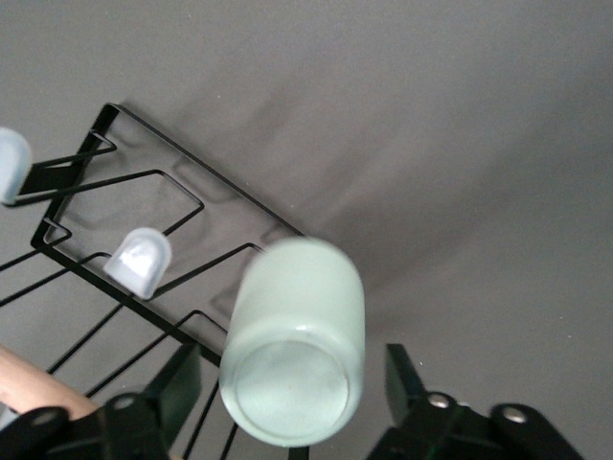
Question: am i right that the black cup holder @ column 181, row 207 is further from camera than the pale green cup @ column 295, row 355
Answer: Yes

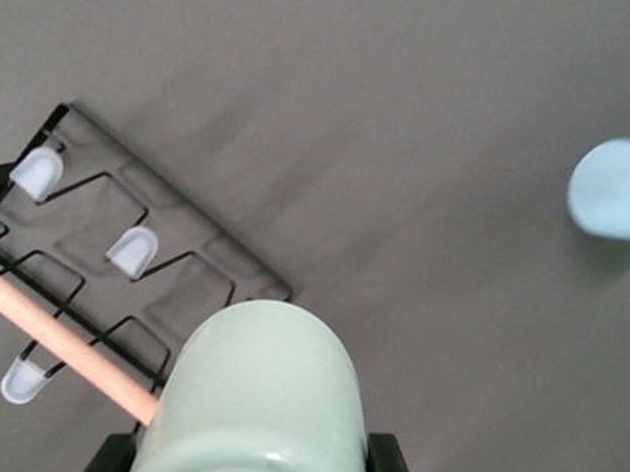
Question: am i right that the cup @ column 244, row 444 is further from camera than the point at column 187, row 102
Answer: No

